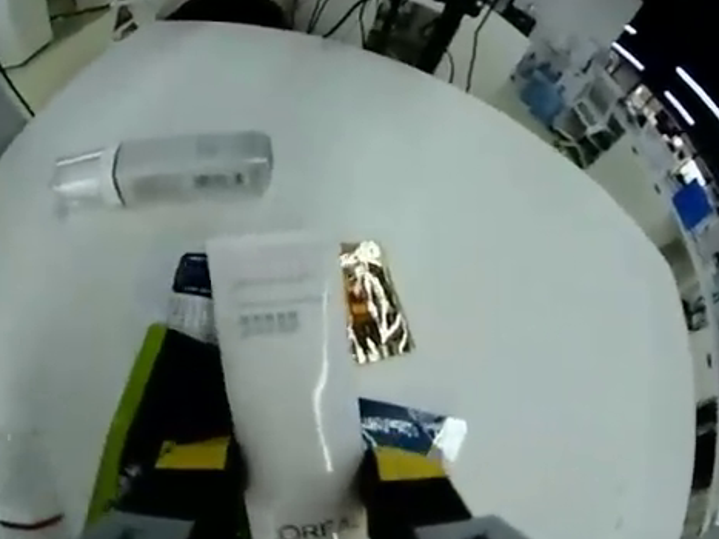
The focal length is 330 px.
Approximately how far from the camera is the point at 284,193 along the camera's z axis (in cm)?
17.9

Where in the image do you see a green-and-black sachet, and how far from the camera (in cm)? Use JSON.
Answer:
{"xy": [159, 399], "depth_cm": 10.6}

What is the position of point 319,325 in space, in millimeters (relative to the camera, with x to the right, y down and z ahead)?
(-13, 18, 103)

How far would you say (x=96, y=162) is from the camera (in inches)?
4.62

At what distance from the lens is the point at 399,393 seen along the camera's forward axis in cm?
14.8

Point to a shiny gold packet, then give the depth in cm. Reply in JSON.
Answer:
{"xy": [368, 296], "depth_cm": 16.5}

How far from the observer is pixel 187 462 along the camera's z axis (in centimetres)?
7.4

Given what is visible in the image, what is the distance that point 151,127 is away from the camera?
0.172 meters

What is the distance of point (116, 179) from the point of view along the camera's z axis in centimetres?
12.1

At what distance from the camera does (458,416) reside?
15.3cm

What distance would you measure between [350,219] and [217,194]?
0.076m

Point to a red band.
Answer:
(28, 522)

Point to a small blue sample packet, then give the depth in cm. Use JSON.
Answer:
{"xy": [410, 427], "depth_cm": 13.7}

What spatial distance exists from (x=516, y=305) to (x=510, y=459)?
4.01 inches

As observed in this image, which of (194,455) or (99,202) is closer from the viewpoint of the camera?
(194,455)

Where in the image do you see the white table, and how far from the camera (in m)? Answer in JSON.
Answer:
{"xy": [541, 244], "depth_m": 0.254}

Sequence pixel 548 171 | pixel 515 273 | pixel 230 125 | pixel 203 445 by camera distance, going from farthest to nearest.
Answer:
pixel 548 171, pixel 515 273, pixel 230 125, pixel 203 445

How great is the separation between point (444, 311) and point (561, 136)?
3.470 m

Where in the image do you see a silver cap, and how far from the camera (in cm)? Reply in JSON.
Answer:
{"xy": [90, 179], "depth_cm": 11.5}

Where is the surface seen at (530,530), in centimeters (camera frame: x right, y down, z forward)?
(12.2, 16.0, 13.5)

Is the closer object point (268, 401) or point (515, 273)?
point (268, 401)

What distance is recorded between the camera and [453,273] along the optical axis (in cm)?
19.6

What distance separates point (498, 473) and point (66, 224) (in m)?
0.284
